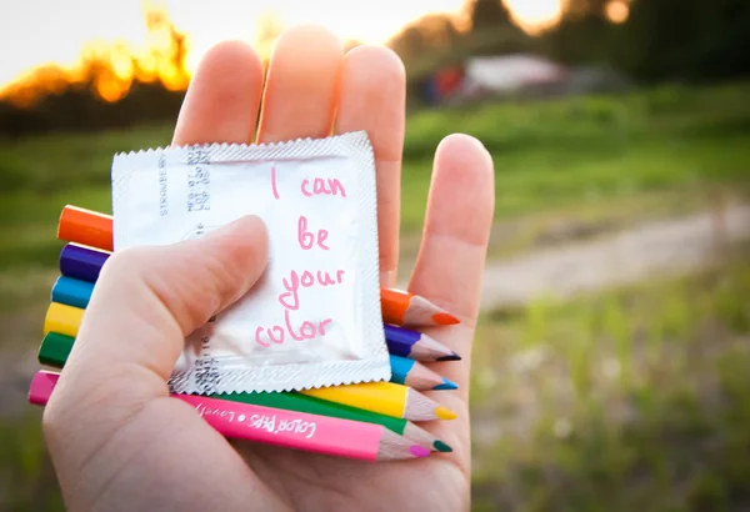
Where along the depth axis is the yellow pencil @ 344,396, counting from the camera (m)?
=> 0.215 m.
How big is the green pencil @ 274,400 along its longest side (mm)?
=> 87 mm.
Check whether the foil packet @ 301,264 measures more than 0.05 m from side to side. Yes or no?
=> Yes.
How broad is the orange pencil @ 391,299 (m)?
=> 0.007 m.
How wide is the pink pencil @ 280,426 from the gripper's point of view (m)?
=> 0.007 m.
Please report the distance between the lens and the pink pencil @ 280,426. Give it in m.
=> 0.209 m.
